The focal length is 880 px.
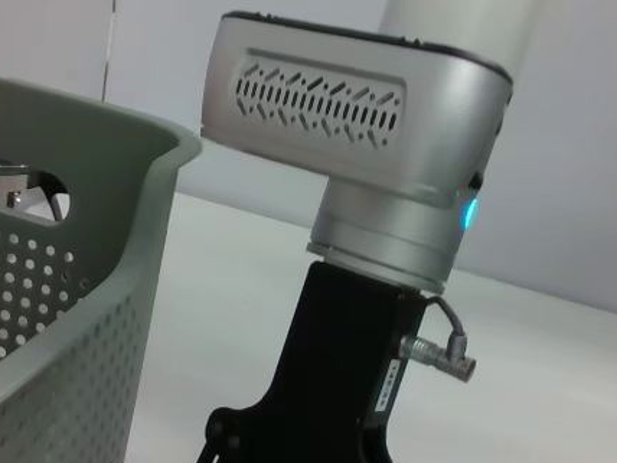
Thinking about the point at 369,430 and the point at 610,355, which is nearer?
the point at 369,430

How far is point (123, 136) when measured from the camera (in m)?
0.387

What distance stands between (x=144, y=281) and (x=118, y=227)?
2.62 inches

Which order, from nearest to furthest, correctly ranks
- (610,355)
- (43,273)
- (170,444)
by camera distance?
(43,273)
(170,444)
(610,355)

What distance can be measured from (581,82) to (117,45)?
46.2cm

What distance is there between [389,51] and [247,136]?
56 millimetres

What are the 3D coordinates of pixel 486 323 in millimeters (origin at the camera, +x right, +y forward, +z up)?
(152, 764, -80)

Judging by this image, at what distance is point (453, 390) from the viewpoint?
2.068ft

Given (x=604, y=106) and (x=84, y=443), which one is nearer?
(x=84, y=443)

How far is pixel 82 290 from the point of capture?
0.415m

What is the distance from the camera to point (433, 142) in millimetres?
282

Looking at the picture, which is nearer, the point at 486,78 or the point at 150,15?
the point at 486,78

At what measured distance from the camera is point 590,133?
84.0 cm

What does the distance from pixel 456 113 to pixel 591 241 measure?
62.6 centimetres

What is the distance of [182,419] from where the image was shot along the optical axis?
51.6 cm

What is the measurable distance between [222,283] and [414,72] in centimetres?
46.3

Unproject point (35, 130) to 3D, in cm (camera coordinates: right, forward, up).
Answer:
(-12.5, 39.9, 4.6)

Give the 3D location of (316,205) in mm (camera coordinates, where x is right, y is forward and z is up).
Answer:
(8, 917, 27)

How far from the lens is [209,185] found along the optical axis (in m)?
0.938

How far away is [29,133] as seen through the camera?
400mm

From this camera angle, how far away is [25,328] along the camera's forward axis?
0.429 m

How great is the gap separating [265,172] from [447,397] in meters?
0.377

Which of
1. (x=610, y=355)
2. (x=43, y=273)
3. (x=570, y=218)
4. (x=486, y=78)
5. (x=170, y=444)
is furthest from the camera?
(x=570, y=218)
